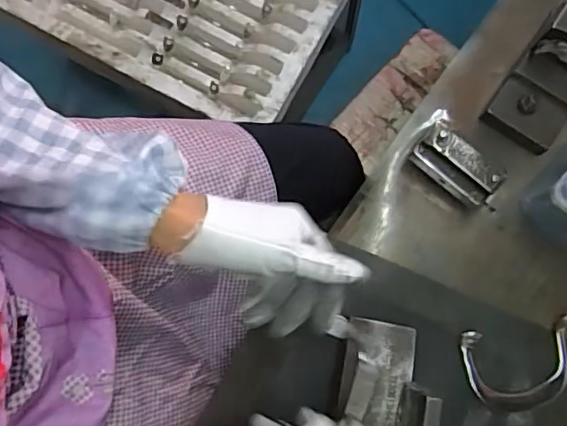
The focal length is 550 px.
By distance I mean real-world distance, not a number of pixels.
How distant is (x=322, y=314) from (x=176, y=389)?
26.7 centimetres

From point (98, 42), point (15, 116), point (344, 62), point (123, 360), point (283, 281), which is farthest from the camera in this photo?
point (344, 62)

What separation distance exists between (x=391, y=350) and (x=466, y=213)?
14.8 cm

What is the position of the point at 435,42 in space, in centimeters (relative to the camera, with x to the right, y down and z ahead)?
(26.5, -29.5, 95.9)

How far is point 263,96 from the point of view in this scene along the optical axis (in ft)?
2.409

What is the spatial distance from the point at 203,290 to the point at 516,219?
13.40 inches

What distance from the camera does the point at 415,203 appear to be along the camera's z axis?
486 mm

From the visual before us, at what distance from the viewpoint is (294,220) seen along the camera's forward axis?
0.384 metres

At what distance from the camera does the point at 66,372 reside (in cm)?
42.6

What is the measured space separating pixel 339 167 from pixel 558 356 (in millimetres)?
318

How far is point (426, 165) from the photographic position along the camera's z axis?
46.0 centimetres

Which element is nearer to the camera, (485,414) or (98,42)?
(485,414)

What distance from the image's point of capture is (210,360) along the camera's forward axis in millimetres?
657

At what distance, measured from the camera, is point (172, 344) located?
57.6 cm

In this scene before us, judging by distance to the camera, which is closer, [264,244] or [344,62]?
[264,244]

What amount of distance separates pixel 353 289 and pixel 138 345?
223 millimetres

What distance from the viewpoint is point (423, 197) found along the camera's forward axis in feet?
1.594

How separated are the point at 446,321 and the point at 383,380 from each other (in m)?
0.094

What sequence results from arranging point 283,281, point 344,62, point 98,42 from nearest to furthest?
1. point 283,281
2. point 98,42
3. point 344,62

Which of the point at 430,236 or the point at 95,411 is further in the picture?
the point at 430,236

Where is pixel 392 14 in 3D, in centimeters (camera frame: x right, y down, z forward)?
(27.8, -50.6, 140.6)

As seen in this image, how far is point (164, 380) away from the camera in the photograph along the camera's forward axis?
565mm

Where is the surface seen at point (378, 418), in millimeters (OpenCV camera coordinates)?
(68, 147, 396)
